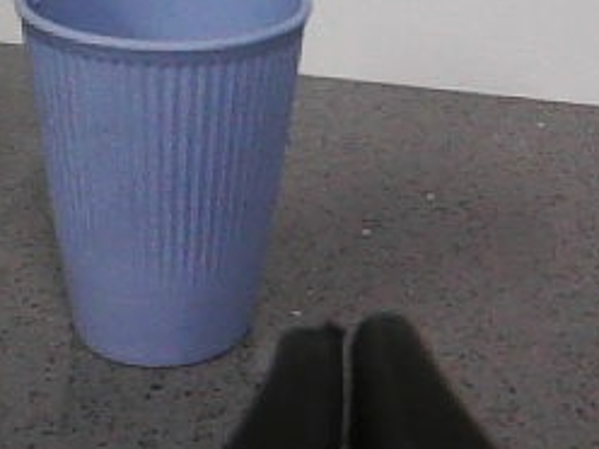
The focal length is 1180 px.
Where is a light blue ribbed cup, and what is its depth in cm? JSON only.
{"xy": [163, 54], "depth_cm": 29.5}
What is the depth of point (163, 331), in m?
0.341
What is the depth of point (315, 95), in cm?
55.0
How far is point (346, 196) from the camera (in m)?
0.462
